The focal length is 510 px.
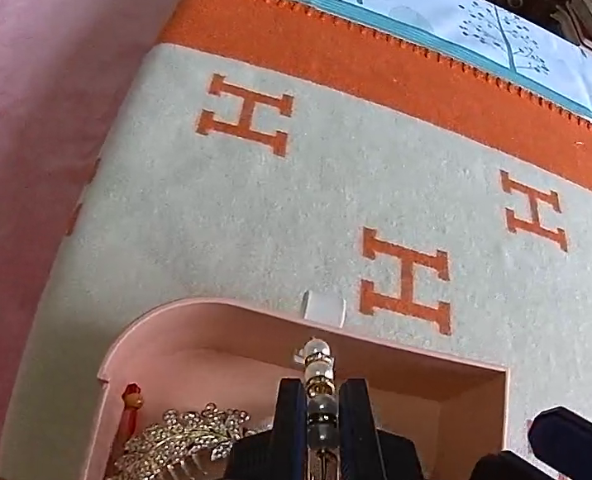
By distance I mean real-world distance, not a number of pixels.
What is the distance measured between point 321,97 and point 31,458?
0.230 meters

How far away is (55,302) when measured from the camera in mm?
188

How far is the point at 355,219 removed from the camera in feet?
0.798

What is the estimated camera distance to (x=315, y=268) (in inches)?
8.84

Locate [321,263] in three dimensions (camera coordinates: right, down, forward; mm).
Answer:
(11, 11, 226)

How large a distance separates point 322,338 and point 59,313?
0.106 metres

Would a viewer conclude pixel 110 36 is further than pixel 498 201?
Yes

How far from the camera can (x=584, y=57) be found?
41.4 cm

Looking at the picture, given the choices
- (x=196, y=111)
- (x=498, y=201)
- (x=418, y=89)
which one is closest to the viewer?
(x=196, y=111)

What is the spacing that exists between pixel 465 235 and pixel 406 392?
9.8 centimetres

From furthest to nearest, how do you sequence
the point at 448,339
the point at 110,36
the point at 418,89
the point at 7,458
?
1. the point at 110,36
2. the point at 418,89
3. the point at 448,339
4. the point at 7,458

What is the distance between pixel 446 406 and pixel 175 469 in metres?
0.111

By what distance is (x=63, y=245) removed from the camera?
203mm

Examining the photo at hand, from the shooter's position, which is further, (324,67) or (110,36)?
(110,36)

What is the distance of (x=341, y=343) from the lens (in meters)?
0.166

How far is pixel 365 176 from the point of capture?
0.847 ft

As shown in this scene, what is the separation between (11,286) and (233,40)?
0.219 meters

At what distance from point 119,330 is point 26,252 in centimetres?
18.3

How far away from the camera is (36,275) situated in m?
0.319

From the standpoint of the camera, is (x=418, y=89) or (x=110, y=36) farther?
(x=110, y=36)

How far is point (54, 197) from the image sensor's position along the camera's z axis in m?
0.349

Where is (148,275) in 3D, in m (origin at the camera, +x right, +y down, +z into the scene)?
(-0.061, 0.014, 0.204)

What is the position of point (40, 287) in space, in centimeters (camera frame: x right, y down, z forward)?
(-17.5, 3.1, 31.6)
